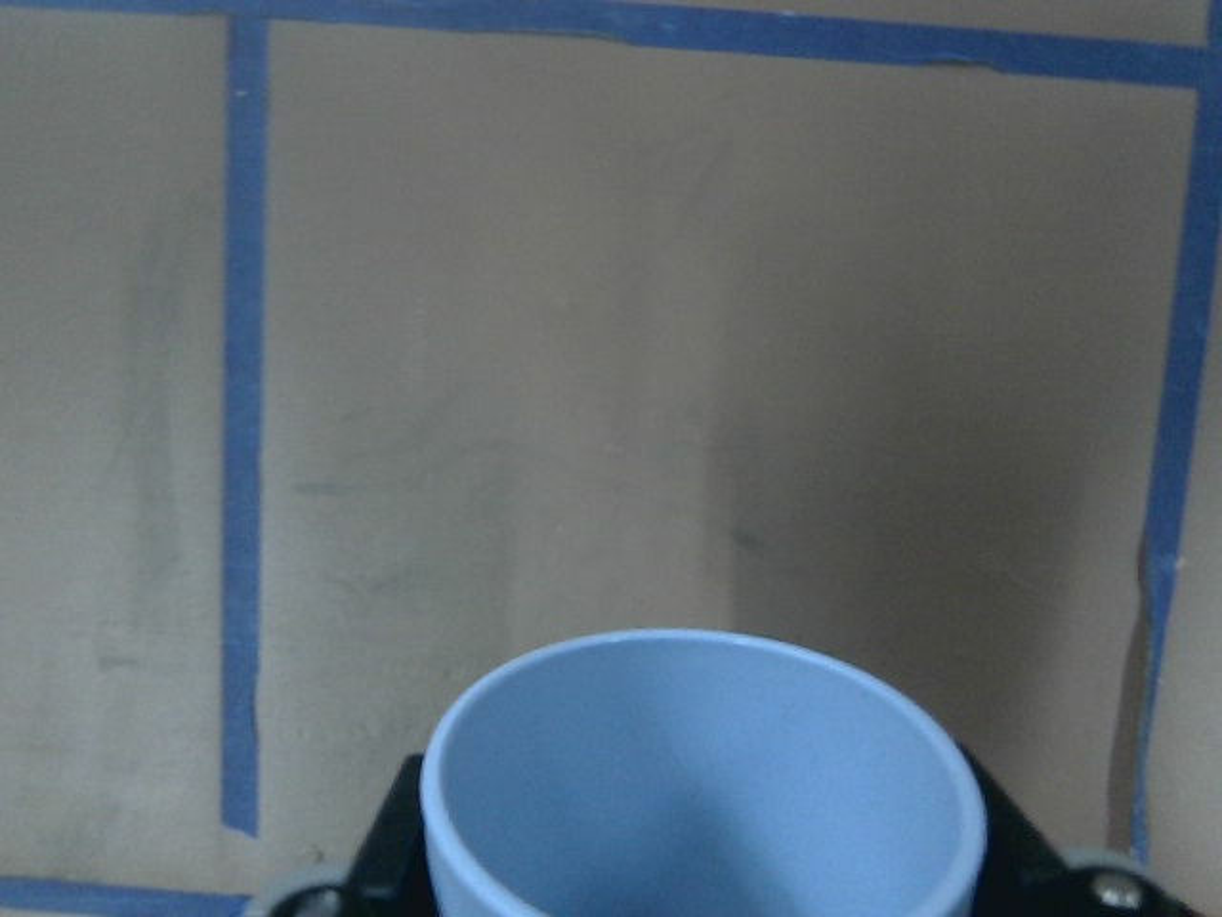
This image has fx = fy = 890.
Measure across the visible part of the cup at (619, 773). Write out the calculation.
Physical span ≈ 8.3 cm
Edge pixels: (424, 773), (970, 773)
Apparent span = 970 − 424 = 546 px
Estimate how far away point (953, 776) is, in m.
0.14
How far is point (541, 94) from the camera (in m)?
0.22
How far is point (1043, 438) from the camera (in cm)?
22.7
